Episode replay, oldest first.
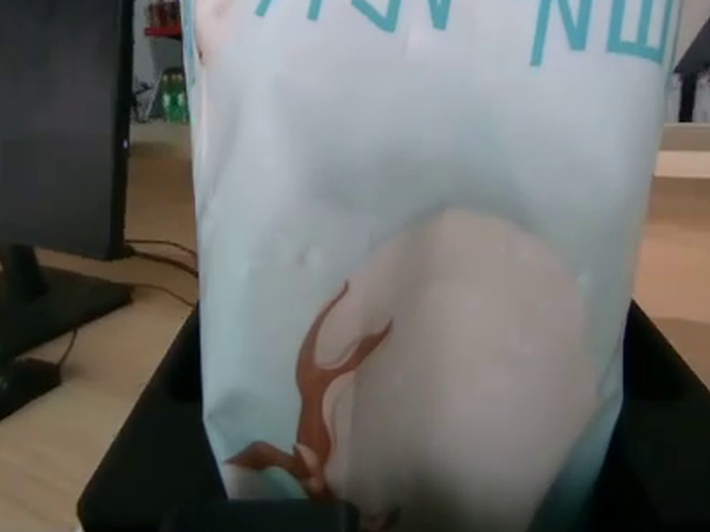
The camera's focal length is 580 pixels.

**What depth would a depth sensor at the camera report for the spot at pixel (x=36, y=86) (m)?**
0.460

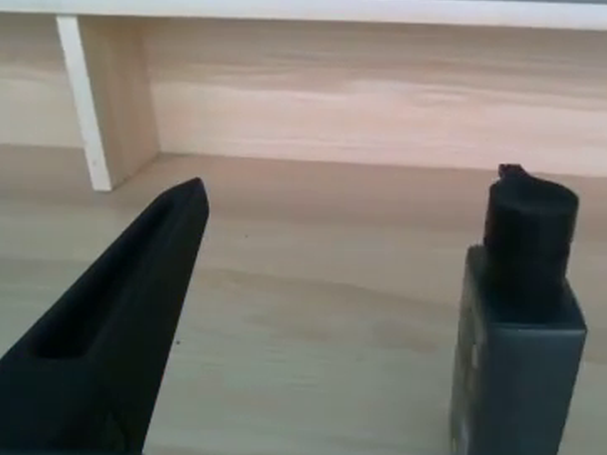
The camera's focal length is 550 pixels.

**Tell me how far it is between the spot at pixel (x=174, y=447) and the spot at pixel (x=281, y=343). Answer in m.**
0.097

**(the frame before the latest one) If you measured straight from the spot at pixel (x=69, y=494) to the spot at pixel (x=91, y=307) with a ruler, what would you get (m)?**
0.293

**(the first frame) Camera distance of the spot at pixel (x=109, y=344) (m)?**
0.599

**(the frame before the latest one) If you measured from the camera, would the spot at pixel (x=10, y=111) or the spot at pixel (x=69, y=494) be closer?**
spot at pixel (x=69, y=494)

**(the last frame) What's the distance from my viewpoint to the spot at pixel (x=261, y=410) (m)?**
0.318

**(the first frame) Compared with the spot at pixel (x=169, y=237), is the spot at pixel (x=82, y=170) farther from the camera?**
No.

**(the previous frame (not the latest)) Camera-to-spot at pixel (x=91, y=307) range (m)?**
0.652

